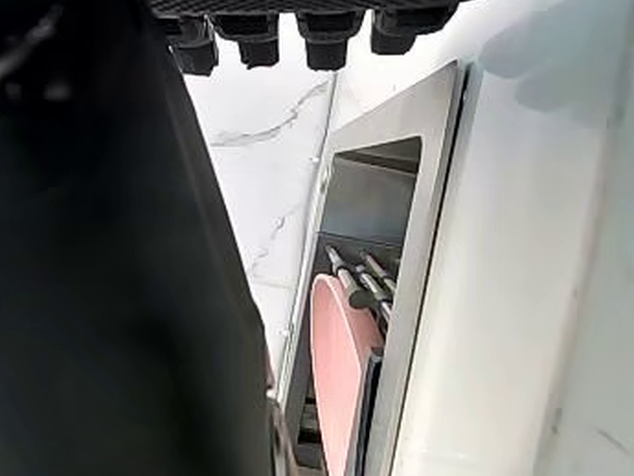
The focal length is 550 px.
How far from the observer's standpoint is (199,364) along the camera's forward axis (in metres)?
0.068

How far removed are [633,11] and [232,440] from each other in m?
0.102

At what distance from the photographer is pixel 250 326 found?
0.260 feet

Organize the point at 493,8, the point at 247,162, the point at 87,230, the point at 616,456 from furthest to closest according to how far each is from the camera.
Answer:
1. the point at 247,162
2. the point at 493,8
3. the point at 616,456
4. the point at 87,230

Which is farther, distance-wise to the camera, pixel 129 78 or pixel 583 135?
pixel 583 135

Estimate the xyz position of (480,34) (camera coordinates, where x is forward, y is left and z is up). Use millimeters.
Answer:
(151, -46, 57)

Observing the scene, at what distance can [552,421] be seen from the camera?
11.6cm

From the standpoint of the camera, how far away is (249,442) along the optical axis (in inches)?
3.10

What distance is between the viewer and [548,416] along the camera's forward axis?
4.59 inches

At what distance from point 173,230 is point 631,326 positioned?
0.080 metres

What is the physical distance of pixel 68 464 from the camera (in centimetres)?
6.3

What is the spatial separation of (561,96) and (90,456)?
11.0 centimetres

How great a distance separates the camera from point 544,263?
119 mm

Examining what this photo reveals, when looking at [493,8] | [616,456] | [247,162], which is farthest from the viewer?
[247,162]

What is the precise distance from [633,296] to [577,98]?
42 mm

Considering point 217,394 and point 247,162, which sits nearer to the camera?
point 217,394

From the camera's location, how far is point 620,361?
3.97 inches

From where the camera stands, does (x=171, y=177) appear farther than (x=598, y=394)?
No

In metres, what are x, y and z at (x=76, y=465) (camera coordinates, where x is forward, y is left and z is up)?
(0.063, 0.027, -0.025)

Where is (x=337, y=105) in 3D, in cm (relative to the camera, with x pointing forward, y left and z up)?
(60.6, -2.2, 14.7)

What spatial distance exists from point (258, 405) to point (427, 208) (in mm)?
103

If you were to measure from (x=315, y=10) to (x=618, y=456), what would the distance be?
92 mm

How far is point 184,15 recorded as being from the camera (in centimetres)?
9.3
